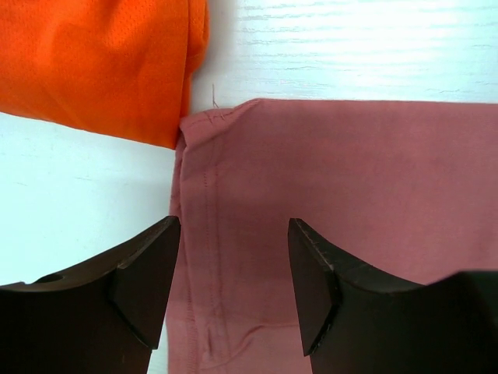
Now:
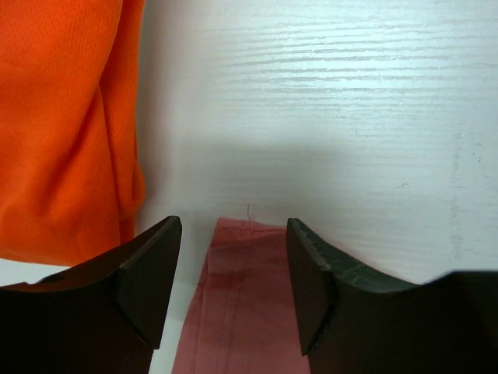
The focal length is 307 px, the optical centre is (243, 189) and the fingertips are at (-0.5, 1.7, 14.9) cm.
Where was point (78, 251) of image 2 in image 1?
[136, 101]
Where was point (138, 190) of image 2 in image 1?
[207, 30]
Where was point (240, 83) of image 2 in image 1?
out of view
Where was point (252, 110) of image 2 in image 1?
out of view
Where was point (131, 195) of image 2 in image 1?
[202, 29]
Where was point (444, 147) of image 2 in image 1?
out of view
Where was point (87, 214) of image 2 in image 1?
[155, 40]
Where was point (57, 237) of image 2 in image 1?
[118, 69]
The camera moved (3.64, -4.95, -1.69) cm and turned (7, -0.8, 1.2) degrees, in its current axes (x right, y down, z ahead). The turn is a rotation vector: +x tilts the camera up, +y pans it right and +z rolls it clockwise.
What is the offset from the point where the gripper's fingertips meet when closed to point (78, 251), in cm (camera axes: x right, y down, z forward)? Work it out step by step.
Match in image 1: (136, 101)
Lens distortion: small
Corrected for the turn = (136, 101) rotated by (-7, 0.8, -1.2) degrees = (142, 143)
Shift in y = 143 - 251 = -108 px
Pixels from centre = 143 - 189 = -46 px
Depth = (focal length * move down - pixels from centre * move ahead) / shift = (307 * (-4.95) - (-46) * (-1.69)) / (-108) = (-1519.65 - 77.74) / (-108) = -1597.39 / (-108) = 14.8 cm
Right of the camera = (x - centre x) * depth / focal length = (78 - 243) * 14.8 / 307 = -8.0 cm
Down from the camera = (y - centre y) * depth / focal length = (251 - 189) * 14.8 / 307 = 3.0 cm
Offset = (right, down, depth) - fingertips = (-8.0, 3.0, 14.8) - (-0.5, 1.7, 14.9) = (-7.5, 1.3, -0.1) cm
Between the fingers? no
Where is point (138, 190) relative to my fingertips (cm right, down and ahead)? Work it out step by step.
Match in image 1: (207, 30)
Lens distortion: small
Corrected for the turn = (207, 30) rotated by (-7, 0.8, -1.2) degrees = (210, 76)
Shift in y = 76 - 190 = -114 px
Pixels from centre = 76 - 189 = -113 px
Depth = (focal length * move down - pixels from centre * move ahead) / shift = (307 * (-4.95) - (-113) * (-1.69)) / (-114) = (-1519.65 - 190.97) / (-114) = -1710.62 / (-114) = 15.0 cm
Right of the camera = (x - centre x) * depth / focal length = (138 - 243) * 15.0 / 307 = -5.1 cm
Down from the camera = (y - centre y) * depth / focal length = (190 - 189) * 15.0 / 307 = 0.0 cm
Offset = (right, down, depth) - fingertips = (-5.1, 0.0, 15.0) - (-0.5, 1.7, 14.9) = (-4.6, -1.7, 0.1) cm
Between the fingers? maybe
